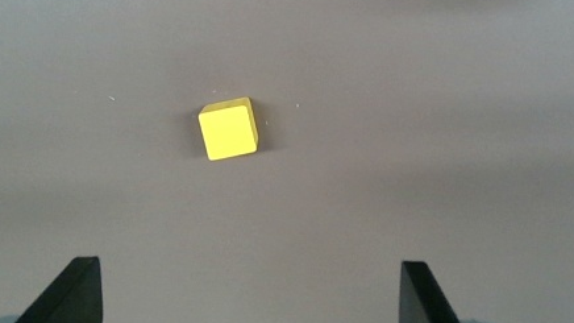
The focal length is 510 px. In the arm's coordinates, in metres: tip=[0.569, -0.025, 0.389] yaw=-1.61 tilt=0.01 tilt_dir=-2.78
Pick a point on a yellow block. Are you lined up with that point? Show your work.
Yellow block: pixel (228, 125)
Spot straight below the gripper: (273, 96)
Error right in the image ~ -0.044 m
Error up in the image ~ -0.022 m
Image right, in the arm's axes = (cos(yaw), sin(yaw)) = (cos(-1.61), sin(-1.61)) = (-0.039, -0.999)
Image up, in the arm's axes = (-sin(yaw), cos(yaw)) = (0.999, -0.039)
Move = error right * image right + error up * image up = -0.044 * (-0.039, -0.999) + (-0.022) * (0.999, -0.039) = (-0.020, 0.045) m
New position = tip + move = (0.569, -0.025) + (-0.020, 0.045) = (0.549, 0.020) m
Distance to move = sqrt((-0.020)**2 + 0.045**2) = 0.049 m
Lined up (within 0.02 m)? 0.049 >= 0.02, so no
